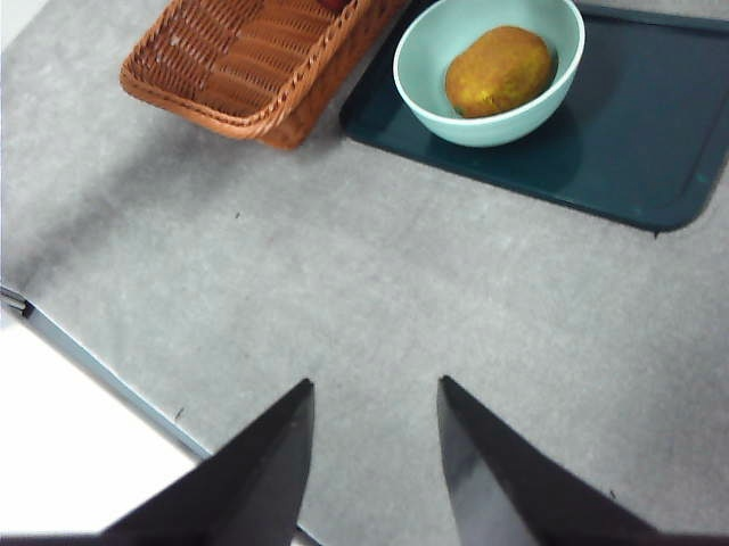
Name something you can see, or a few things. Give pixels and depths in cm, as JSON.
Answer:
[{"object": "golden fruit", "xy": [498, 72], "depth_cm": 33.5}]

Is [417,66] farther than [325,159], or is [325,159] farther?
[325,159]

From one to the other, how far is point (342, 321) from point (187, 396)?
0.405ft

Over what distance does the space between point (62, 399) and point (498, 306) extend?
33.5 cm

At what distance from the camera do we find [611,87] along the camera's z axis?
35.6 centimetres

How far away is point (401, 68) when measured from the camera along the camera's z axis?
0.350 meters

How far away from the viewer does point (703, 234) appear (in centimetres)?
30.0

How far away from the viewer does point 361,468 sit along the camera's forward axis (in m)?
0.306

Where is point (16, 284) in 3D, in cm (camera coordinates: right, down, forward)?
(-32.3, 1.2, 46.7)

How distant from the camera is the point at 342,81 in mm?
437

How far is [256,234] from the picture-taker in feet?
1.327

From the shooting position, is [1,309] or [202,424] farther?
[1,309]

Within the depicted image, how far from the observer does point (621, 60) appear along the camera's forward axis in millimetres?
363

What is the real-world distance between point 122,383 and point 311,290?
162 mm

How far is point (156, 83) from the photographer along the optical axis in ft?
1.519

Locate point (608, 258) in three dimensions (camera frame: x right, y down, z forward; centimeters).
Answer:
(14.2, -0.8, 31.1)

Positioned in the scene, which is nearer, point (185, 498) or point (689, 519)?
point (185, 498)

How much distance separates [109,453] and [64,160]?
315 mm
